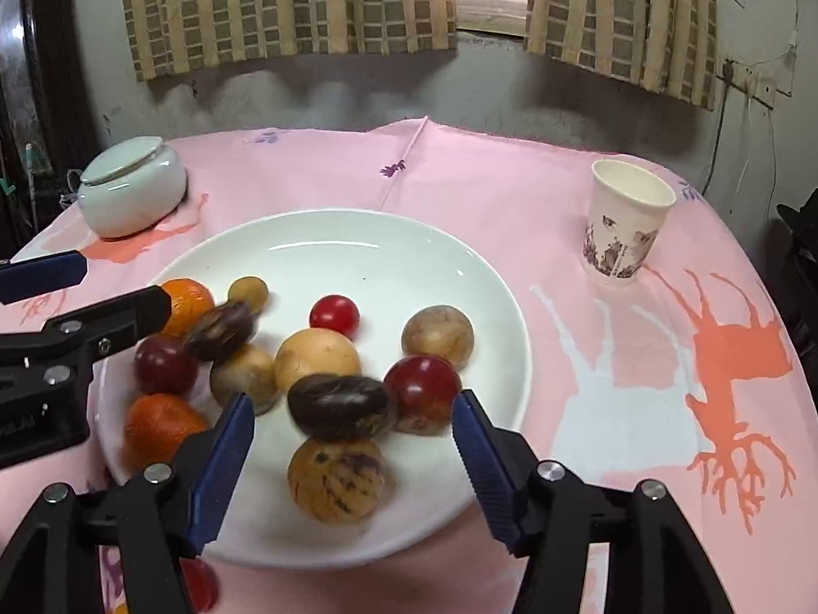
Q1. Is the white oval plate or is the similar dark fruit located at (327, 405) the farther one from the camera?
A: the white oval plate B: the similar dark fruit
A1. A: the white oval plate

